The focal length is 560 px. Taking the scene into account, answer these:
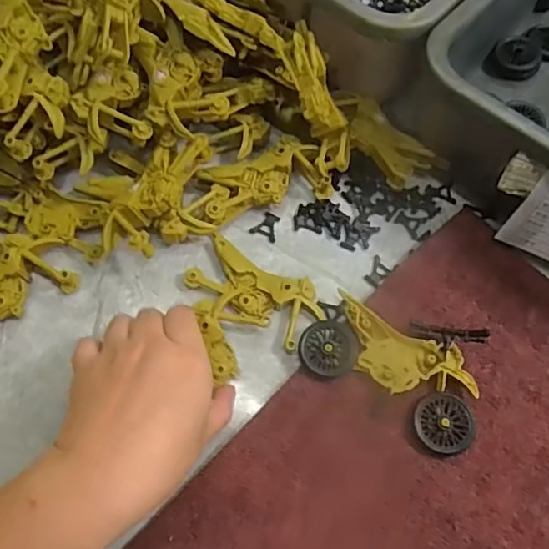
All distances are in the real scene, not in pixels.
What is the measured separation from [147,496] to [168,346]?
7.6cm

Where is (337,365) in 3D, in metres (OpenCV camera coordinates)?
(0.041, 0.059, 0.361)

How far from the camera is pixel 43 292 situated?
397 millimetres

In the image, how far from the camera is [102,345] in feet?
1.04

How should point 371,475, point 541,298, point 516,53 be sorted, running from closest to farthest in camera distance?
1. point 371,475
2. point 541,298
3. point 516,53

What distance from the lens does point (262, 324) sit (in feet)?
1.23

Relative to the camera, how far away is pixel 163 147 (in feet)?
1.29

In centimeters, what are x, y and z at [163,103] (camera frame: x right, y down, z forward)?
(-7.5, -11.7, 37.9)

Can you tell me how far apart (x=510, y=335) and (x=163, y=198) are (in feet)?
0.82

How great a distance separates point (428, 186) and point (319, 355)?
16.4cm

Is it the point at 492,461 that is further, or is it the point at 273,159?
the point at 273,159

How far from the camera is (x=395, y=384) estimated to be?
35.5 centimetres

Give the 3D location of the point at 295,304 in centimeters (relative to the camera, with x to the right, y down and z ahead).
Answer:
(1.5, 2.1, 38.1)

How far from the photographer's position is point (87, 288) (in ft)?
1.29

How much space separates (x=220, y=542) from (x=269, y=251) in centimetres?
19.5

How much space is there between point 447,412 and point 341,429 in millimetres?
67

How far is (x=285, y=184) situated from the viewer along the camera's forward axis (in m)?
0.41

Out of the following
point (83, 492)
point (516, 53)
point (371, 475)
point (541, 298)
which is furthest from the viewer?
point (516, 53)

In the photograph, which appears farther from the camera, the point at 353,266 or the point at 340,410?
the point at 353,266

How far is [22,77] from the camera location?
1.146 ft

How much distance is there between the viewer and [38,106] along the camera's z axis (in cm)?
36.2

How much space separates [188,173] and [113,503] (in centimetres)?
22.4
